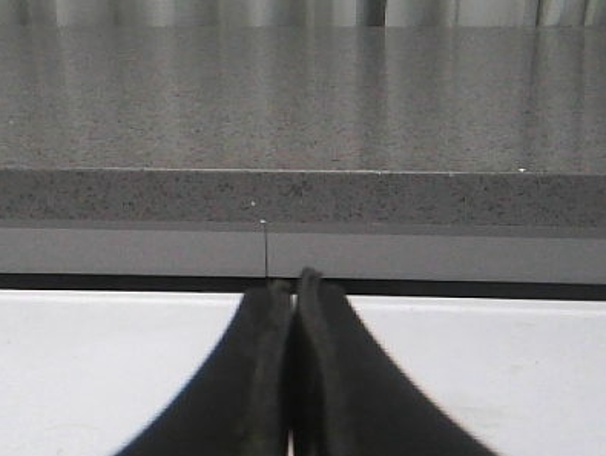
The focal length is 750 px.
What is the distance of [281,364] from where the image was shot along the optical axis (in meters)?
0.10

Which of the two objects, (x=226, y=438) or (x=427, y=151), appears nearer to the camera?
(x=226, y=438)

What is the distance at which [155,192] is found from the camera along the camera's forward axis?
1.745ft

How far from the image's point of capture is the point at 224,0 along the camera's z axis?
3.675 feet

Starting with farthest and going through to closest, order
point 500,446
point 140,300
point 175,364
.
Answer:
1. point 140,300
2. point 175,364
3. point 500,446

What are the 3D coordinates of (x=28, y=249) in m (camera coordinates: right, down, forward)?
(-0.205, 0.016, 0.563)

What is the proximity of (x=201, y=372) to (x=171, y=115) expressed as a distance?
0.58 metres

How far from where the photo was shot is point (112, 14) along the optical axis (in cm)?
115.1

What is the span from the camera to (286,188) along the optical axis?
0.52 meters

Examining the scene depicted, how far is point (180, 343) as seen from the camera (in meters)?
0.50

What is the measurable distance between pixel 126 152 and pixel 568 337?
1.104ft

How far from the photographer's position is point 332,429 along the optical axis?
0.08 meters

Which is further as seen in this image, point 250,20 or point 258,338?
point 250,20

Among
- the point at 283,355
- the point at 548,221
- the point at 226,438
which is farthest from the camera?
the point at 548,221

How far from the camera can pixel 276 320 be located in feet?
0.35

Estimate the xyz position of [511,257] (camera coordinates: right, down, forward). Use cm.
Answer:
(14.8, 2.0, 54.1)

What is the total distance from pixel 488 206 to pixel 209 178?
194 millimetres

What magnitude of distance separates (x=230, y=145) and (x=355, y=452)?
1.678 ft

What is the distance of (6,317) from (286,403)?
485mm

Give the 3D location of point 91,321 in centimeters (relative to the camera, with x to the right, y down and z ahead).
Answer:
(-14.7, 6.4, 52.9)

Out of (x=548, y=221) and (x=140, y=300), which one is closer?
(x=548, y=221)

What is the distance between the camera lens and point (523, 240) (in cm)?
53.2

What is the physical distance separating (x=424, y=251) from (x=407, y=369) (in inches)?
4.01
